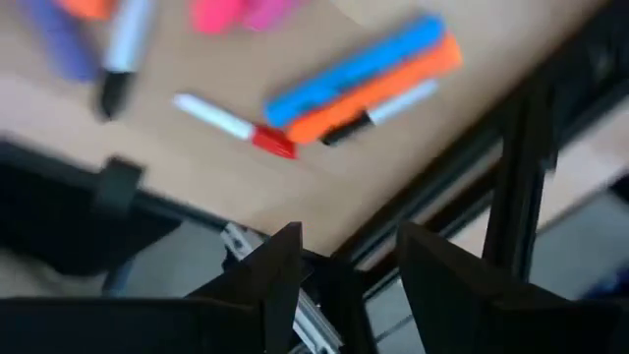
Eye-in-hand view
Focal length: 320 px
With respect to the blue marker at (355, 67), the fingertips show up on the left side of the frame.
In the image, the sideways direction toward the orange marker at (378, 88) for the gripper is right.
